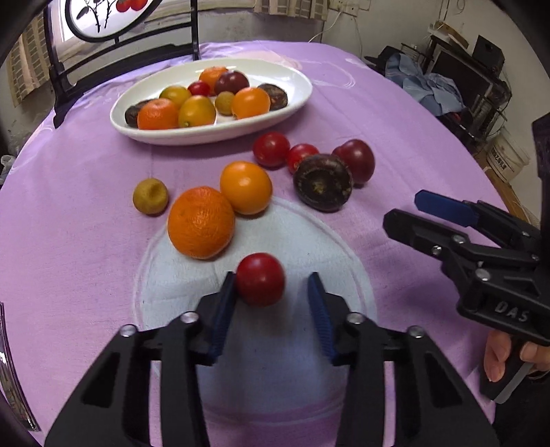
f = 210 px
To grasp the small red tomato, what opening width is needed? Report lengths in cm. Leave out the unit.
2.7

